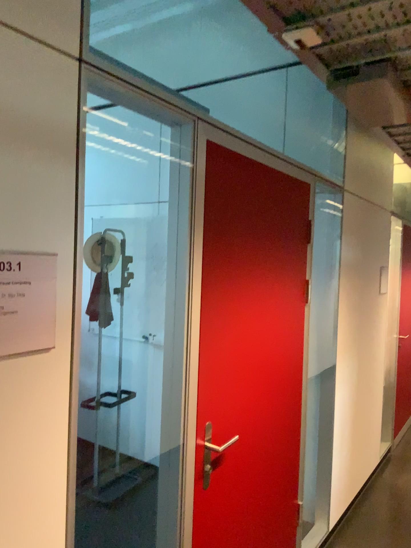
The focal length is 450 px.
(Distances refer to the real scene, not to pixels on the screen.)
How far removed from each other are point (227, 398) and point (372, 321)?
2106 millimetres

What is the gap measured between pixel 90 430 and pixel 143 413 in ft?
2.14

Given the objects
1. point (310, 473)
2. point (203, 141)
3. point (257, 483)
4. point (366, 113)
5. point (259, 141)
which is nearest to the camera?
point (203, 141)

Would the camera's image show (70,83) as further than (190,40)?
No

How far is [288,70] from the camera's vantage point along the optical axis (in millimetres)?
2951

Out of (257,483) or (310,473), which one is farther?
(310,473)

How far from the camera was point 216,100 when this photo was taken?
323cm

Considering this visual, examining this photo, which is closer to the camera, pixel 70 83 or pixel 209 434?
pixel 70 83

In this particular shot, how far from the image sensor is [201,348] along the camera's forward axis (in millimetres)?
1524

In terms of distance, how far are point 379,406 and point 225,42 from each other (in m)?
3.08

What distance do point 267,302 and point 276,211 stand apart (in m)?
0.39

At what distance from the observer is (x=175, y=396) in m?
1.48

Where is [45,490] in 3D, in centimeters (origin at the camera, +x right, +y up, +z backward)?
(-36, -50, -102)

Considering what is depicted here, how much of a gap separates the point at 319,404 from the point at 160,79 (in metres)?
2.62

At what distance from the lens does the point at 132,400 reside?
355cm

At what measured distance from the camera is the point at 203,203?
1506 mm

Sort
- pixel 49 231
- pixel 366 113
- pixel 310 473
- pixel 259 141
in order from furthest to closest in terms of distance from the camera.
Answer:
pixel 259 141, pixel 310 473, pixel 366 113, pixel 49 231

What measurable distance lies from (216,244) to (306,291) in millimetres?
841

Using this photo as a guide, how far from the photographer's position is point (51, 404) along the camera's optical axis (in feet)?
3.40

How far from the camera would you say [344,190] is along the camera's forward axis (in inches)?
106

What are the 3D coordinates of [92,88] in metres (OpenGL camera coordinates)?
(-0.27, 0.44, -1.11)

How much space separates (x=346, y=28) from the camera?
48.4 inches

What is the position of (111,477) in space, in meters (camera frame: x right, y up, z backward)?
(-0.70, -1.57, -3.40)
